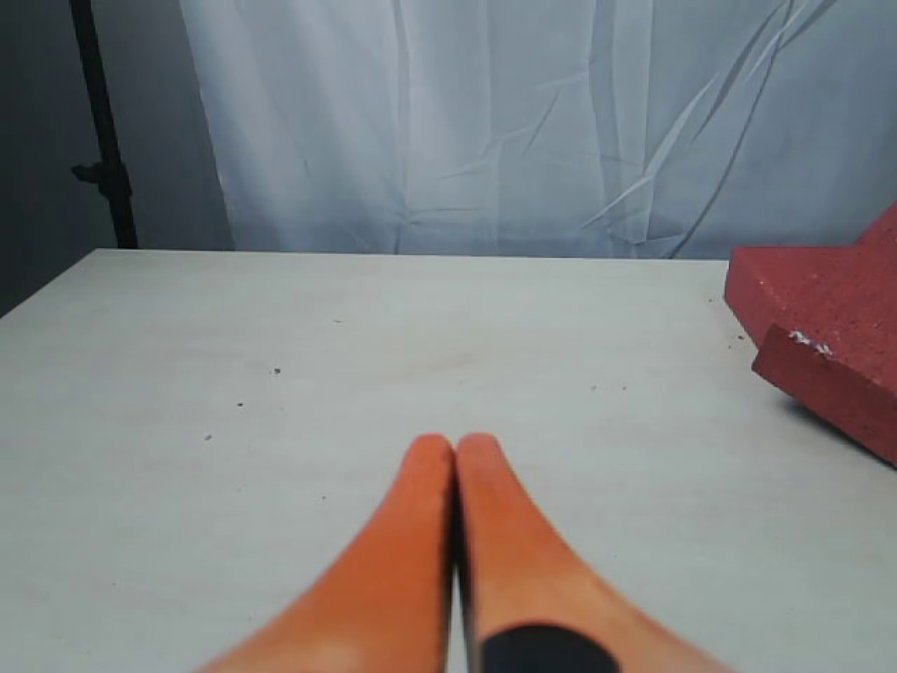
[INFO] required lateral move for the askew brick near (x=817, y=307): right
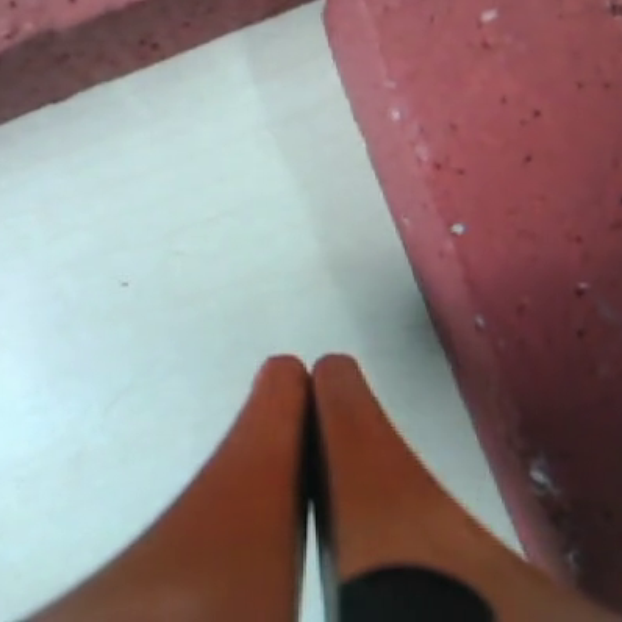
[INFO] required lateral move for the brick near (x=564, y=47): right
